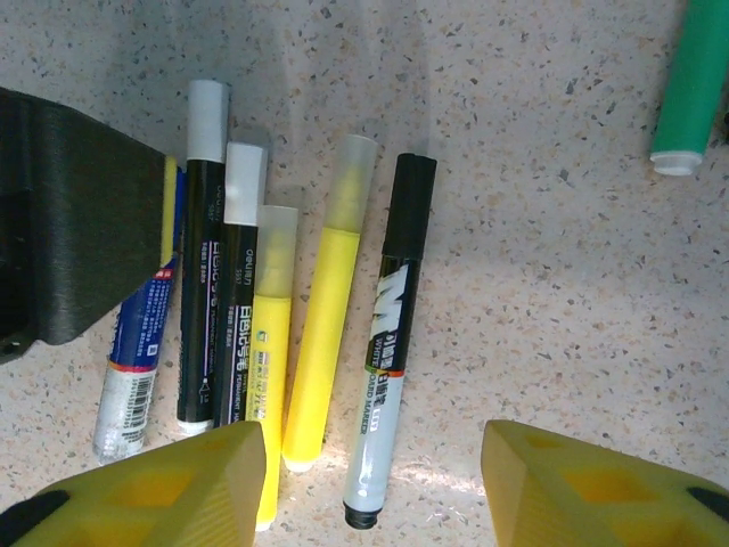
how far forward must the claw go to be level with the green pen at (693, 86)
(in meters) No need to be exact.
0.09
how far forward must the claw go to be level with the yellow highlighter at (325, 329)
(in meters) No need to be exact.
0.08
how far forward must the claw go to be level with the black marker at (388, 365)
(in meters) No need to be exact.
0.07
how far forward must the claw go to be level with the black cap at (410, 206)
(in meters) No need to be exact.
0.09
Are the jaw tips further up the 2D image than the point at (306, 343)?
No
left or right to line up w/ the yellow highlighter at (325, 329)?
left
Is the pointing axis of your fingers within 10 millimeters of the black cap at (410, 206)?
No
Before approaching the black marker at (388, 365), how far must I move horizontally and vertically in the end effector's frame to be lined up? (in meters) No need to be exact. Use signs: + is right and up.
0.01, -0.03
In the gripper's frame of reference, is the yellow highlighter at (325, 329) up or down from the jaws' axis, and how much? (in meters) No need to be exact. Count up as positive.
-0.02
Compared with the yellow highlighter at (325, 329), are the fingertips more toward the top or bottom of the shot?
Bottom
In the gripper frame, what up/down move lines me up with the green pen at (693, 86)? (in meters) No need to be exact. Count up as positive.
0.06
